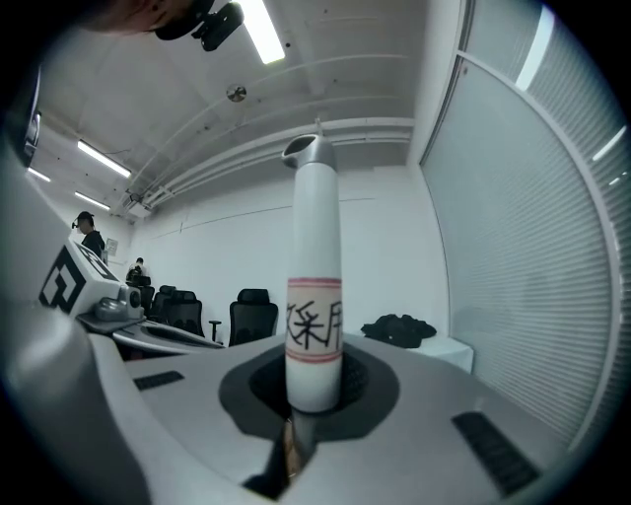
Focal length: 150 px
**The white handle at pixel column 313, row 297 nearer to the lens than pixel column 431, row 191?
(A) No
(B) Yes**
B

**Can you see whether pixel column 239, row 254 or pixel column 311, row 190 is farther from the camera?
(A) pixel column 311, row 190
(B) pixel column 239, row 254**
B

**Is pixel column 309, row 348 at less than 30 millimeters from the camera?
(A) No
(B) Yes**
A

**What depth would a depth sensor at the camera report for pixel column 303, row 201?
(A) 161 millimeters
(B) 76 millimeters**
B

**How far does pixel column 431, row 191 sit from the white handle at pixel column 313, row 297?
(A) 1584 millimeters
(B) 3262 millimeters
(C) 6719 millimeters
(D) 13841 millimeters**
A

